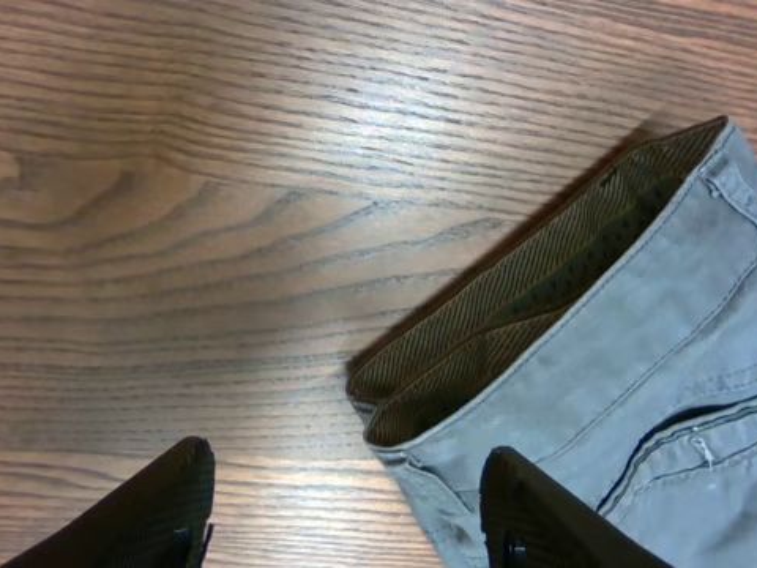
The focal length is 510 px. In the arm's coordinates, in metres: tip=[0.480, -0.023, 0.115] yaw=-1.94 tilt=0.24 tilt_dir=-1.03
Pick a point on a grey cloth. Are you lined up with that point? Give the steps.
Grey cloth: at (631, 355)
Where the gripper would land: (305, 290)
Error right in the picture ≈ 0.138 m
Error up in the picture ≈ -0.027 m
Picture right, in the arm's axes = (cos(yaw), sin(yaw)) = (cos(-1.94), sin(-1.94)) = (-0.361, -0.933)
Picture up, in the arm's axes = (-sin(yaw), cos(yaw)) = (0.933, -0.361)
Move = error right × picture right + error up × picture up = 0.138 × (-0.361, -0.933) + (-0.027) × (0.933, -0.361) = (-0.075, -0.119) m
Goal = tip + move = (0.480, -0.023) + (-0.075, -0.119) = (0.405, -0.142) m
Length of the move = √((-0.075)² + (-0.119)²) = 0.141 m
Lined up (within 0.02 m)? 0.141 ≥ 0.02, so no
